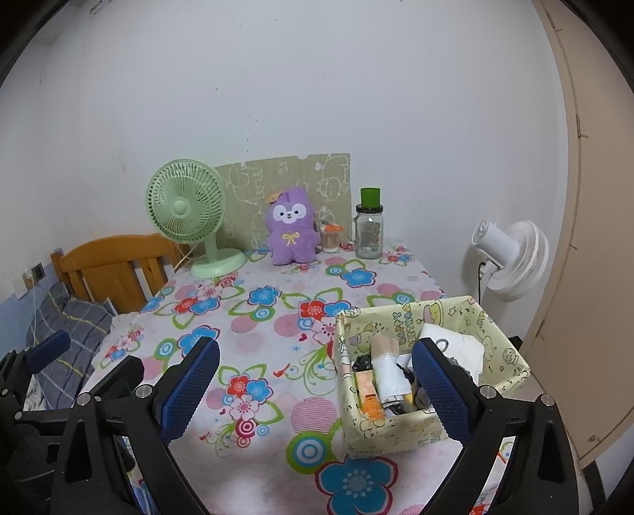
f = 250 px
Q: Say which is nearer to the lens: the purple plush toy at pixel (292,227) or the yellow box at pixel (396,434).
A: Looks like the yellow box.
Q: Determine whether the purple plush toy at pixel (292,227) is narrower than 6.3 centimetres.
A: No
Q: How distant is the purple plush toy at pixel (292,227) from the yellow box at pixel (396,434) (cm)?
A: I'd say 55 centimetres.
